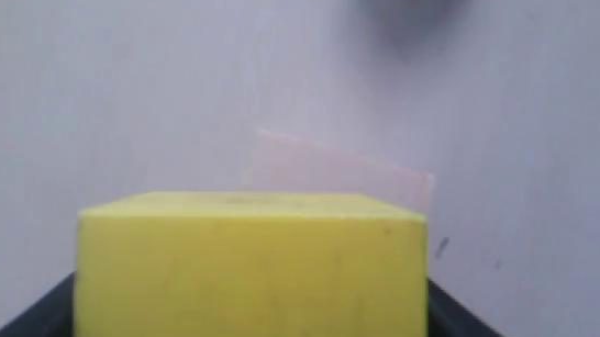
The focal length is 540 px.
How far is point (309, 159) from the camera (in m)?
0.23
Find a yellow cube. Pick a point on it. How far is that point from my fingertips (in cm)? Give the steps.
Where the fingertips would meet: at (258, 303), depth ≈ 12.0 cm
Yellow cube: at (246, 321), depth ≈ 7.9 cm
Forward = object depth - fingertip depth = 7.9 - 12.0 = -4.1 cm
Right of the fingertips ≈ -0.2 cm
Down from the fingertips ≈ -0.8 cm
Distance = sqrt(forward^2 + right^2 + down^2) = sqrt((-4.1)^2 + (-0.2)^2 + (-0.8)^2) = 4.2 cm
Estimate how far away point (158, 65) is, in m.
0.31
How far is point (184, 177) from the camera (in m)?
0.31
